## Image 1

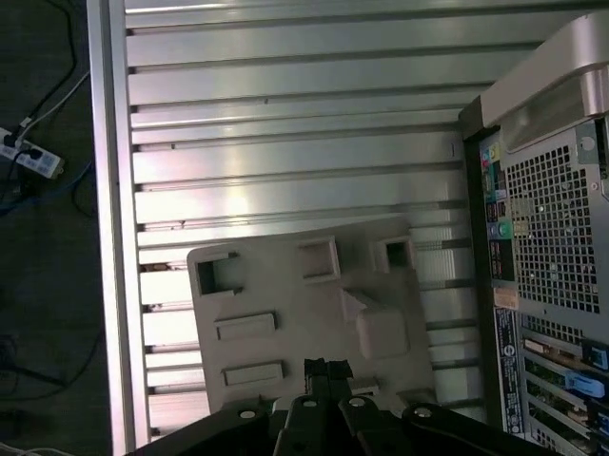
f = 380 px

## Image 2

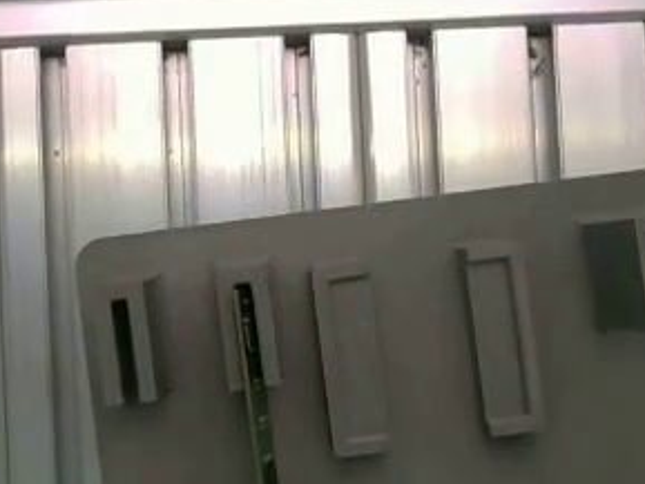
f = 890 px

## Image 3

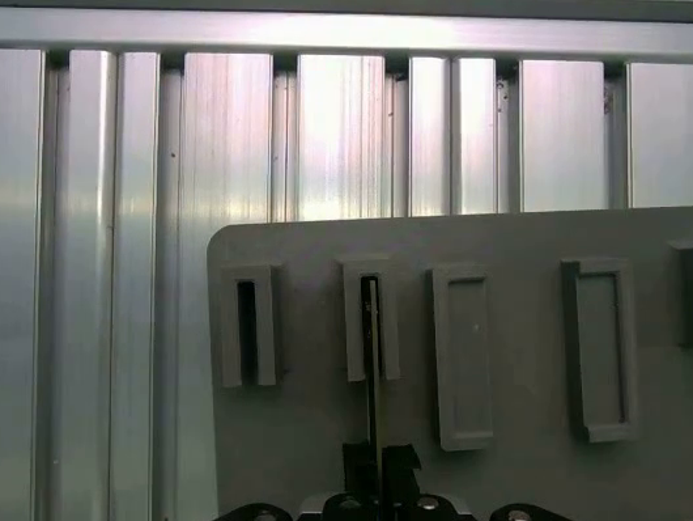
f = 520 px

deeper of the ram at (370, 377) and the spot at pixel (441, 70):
the spot at pixel (441, 70)
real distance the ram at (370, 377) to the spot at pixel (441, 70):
0.111m
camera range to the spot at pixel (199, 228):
0.180m
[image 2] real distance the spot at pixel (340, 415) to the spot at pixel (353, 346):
0.021m
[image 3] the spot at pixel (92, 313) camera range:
0.179m
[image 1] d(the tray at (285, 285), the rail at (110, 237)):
0.177m
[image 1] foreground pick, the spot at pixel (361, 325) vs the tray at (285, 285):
the spot at pixel (361, 325)
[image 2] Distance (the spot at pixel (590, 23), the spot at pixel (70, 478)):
0.225m
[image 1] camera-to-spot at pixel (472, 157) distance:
0.358m
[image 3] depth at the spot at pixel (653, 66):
0.187m
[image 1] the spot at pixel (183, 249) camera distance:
0.367m
